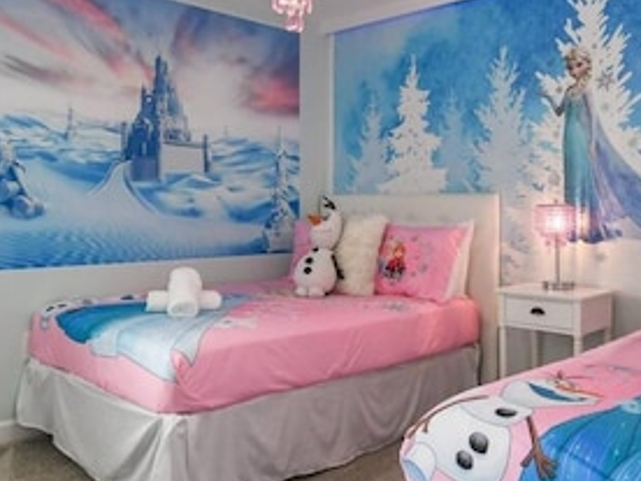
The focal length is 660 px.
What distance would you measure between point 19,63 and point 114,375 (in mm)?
1620

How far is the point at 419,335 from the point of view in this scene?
10.3 feet

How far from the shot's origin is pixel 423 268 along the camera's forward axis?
348 cm

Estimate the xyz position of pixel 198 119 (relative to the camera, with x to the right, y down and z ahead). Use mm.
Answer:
(-702, -716, 3863)

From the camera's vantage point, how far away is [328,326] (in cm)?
281

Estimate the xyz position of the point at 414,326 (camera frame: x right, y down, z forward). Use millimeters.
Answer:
(452, 397, 3129)

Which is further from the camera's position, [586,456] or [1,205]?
[1,205]

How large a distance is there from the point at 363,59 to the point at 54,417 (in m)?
2.69

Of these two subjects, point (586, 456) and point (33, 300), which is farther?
point (33, 300)

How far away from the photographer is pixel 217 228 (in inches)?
157

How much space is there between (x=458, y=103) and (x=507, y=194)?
0.61m

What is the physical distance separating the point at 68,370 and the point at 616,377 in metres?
2.23

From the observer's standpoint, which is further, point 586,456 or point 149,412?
point 149,412

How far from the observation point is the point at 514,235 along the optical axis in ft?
11.5

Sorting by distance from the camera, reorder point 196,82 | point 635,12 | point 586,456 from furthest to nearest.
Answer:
point 196,82 → point 635,12 → point 586,456

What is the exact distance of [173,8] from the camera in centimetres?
370

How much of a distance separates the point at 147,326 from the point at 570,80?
7.68 ft

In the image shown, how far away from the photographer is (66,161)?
3390 millimetres

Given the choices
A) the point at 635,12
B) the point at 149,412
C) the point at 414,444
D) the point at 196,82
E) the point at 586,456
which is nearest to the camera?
the point at 586,456

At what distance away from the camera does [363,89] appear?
4.22 meters

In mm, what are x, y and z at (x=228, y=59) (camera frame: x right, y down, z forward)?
(-545, -1104, 3959)

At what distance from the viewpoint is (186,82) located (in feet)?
12.4

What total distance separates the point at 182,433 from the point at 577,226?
209 centimetres
